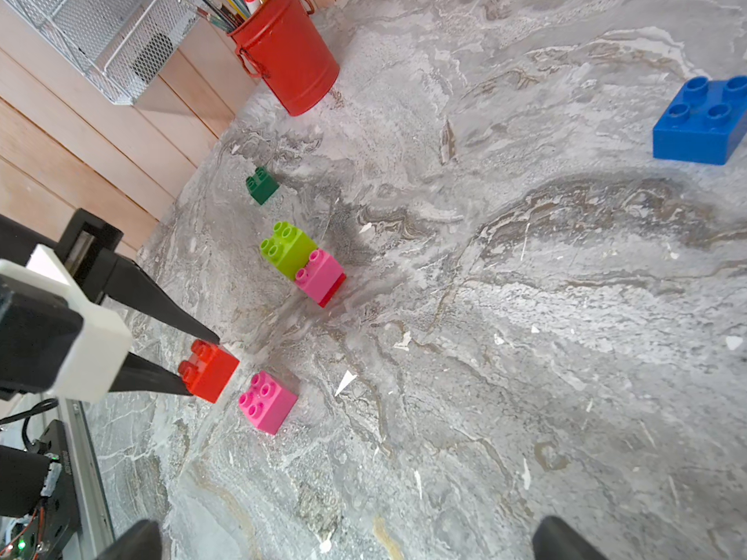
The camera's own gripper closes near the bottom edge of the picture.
the lime green brick located at (289, 248) L-R distance from jaws: 0.05 metres to the left
finger alignment to the blue brick located at (710, 113): 0.17 metres to the right, 0.09 metres up
forward gripper travel left to the pink brick located at (266, 403): 0.17 metres
remaining stroke from fingertips to the lime green brick located at (289, 248): 0.22 metres
